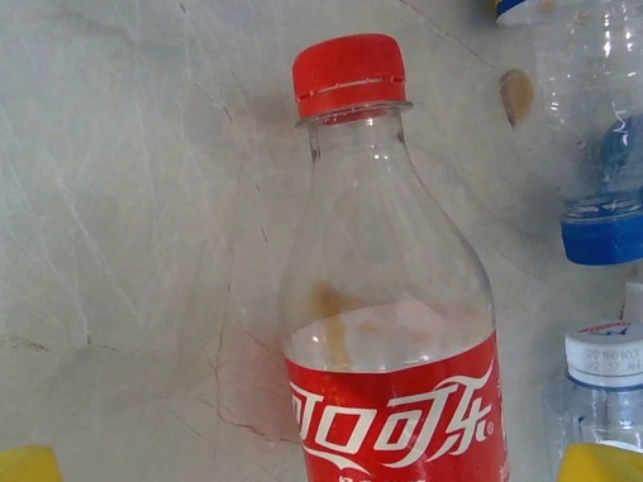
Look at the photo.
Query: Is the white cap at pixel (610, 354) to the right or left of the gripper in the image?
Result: right
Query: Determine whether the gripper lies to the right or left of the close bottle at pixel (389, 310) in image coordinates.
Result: left
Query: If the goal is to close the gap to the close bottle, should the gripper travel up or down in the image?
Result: up
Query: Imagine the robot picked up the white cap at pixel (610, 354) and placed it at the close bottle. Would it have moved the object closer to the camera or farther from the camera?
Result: closer
